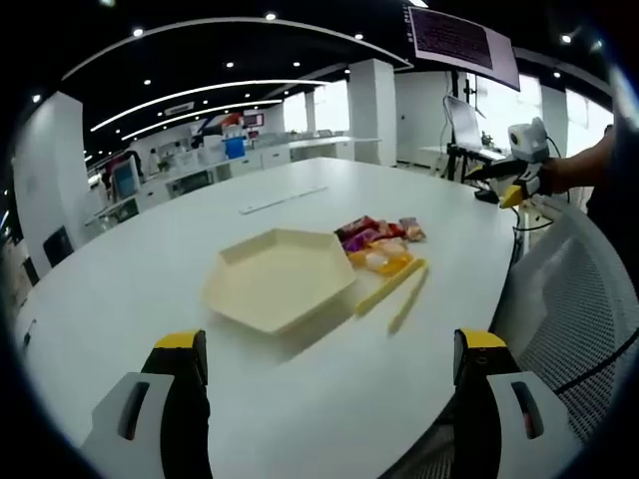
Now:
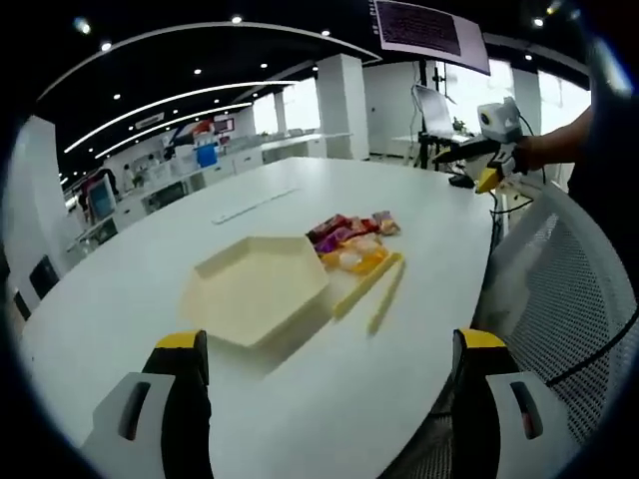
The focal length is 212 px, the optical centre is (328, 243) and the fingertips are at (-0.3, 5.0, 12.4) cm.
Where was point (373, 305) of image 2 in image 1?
[395, 307]
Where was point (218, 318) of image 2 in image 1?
[241, 303]
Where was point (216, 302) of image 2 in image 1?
[240, 288]
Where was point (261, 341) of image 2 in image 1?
[282, 329]
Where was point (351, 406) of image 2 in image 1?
[365, 402]
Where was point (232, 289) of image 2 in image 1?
[256, 277]
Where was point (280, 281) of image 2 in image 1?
[305, 274]
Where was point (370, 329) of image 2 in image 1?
[391, 329]
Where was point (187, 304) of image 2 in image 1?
[210, 288]
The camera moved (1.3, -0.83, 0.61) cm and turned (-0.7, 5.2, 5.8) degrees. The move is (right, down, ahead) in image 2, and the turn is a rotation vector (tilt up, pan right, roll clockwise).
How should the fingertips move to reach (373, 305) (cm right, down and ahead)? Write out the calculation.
Same point in image 1: (395, 307)
Lens distortion: small
With the camera's turn undone = (395, 307) rotated by (0.7, -5.2, -5.8) degrees = (380, 297)
Shift in y = 297 - 305 = -8 px, too small to triangulate
Estimated depth ≈ 24.6 cm
Right of the camera ≈ 5.5 cm
Down from the camera ≈ 7.7 cm
From the fingertips = (right, down, depth) - fingertips = (5.5, 7.7, 24.6) - (-0.3, 5.0, 12.4) = (5.8, 2.7, 12.2) cm
If I closed now, would that point be between the fingertips? no
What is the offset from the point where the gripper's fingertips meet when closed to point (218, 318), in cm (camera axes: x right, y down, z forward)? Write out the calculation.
Same point in image 1: (241, 303)
Lens distortion: too large to triangulate
Estimated depth ≈ 23.5 cm
Right of the camera ≈ -14.3 cm
Down from the camera ≈ 9.8 cm
From the fingertips = (right, down, depth) - fingertips = (-14.3, 9.8, 23.5) - (-0.3, 5.0, 12.4) = (-14.0, 4.8, 11.1) cm
If I closed now, would that point be between the fingertips? no
